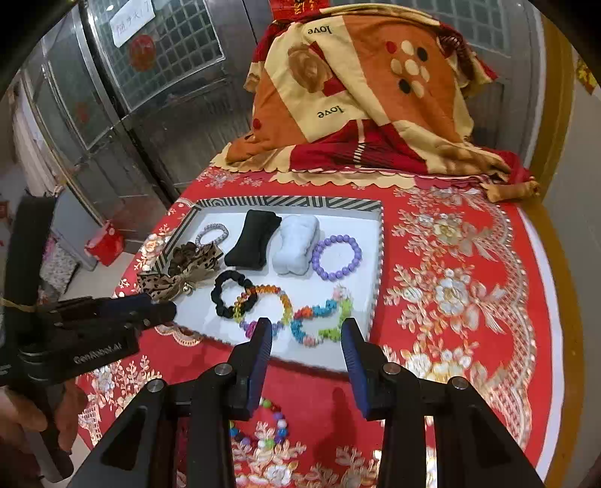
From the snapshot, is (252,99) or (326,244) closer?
(326,244)

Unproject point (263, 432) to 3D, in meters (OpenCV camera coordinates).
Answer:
(-0.042, 0.174, 0.195)

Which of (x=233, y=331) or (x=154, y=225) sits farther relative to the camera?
(x=154, y=225)

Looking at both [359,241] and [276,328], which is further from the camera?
[359,241]

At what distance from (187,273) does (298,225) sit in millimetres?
179

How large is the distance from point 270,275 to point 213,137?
2.553 feet

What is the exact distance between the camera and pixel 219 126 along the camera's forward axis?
0.726 meters

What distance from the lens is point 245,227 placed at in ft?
1.086

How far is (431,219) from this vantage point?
313mm

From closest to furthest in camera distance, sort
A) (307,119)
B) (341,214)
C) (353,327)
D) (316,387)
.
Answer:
(353,327), (316,387), (341,214), (307,119)

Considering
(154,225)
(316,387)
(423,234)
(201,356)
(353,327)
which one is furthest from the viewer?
(154,225)

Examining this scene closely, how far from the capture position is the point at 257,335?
10.6cm

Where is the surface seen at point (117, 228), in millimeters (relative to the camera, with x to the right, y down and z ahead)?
(-1988, -412, 1865)

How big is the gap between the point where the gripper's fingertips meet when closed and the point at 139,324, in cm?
11.8

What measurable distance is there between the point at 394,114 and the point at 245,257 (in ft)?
1.290

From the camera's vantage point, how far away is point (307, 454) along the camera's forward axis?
0.174 meters

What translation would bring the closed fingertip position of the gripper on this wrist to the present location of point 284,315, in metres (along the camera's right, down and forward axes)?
(-0.023, 0.020, 0.138)

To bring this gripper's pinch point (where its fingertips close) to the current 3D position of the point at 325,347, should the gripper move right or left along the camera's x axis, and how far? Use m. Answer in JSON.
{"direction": "right", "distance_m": 0.023}

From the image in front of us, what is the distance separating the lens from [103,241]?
171.3cm

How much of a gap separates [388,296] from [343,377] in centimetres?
10.8

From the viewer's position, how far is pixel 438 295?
24.4 centimetres

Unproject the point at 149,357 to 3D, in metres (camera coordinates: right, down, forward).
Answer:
(-0.226, 0.134, 0.268)

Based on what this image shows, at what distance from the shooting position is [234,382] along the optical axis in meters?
0.074

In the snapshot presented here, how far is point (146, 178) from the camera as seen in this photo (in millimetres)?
999

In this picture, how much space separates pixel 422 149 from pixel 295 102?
0.301 meters

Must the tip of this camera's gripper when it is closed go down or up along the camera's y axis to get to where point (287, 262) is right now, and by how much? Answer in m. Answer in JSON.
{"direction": "up", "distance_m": 0.041}

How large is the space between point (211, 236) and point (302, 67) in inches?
16.80
